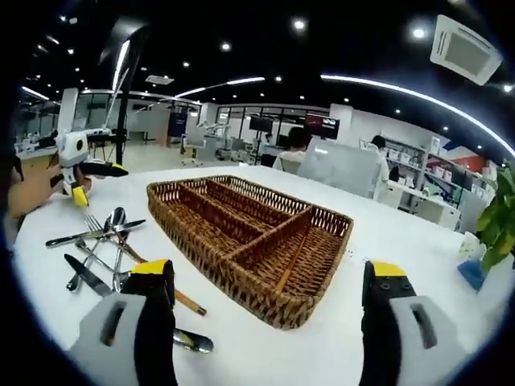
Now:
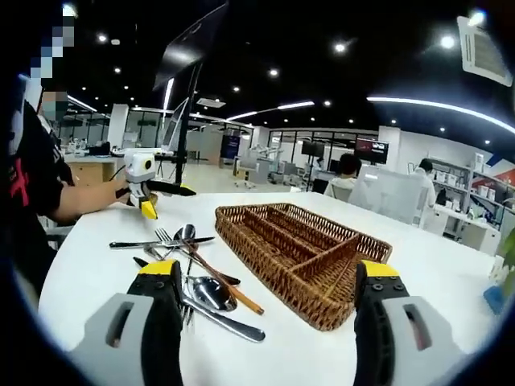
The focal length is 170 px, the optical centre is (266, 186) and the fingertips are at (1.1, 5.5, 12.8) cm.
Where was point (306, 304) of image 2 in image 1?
[256, 299]
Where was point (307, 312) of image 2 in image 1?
[261, 309]
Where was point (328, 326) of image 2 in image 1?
[291, 324]
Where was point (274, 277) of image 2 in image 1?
[212, 265]
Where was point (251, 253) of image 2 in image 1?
[183, 236]
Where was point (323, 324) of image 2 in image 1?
[285, 322]
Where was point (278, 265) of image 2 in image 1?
[212, 251]
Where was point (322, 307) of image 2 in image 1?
[277, 304]
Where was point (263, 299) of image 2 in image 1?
[203, 295]
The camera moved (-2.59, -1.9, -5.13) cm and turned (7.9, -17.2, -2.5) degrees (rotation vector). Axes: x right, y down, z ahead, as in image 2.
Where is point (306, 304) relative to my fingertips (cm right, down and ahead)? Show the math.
In image 1: (256, 299)
Lens distortion: too large to triangulate
Estimated depth ~ 17.0 cm
Right of the camera ~ 5.0 cm
Down from the camera ~ 14.7 cm
Offset = (right, down, depth) - fingertips = (5.0, 14.7, 17.0) - (1.1, 5.5, 12.8) = (3.9, 9.2, 4.2) cm
Between the fingers? no
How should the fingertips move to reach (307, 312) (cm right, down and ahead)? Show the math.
In image 1: (261, 309)
Lens distortion: too large to triangulate
Estimated depth ~ 16.4 cm
Right of the camera ~ 5.2 cm
Down from the camera ~ 15.7 cm
Offset = (right, down, depth) - fingertips = (5.2, 15.7, 16.4) - (1.1, 5.5, 12.8) = (4.1, 10.2, 3.6) cm
Between the fingers? no
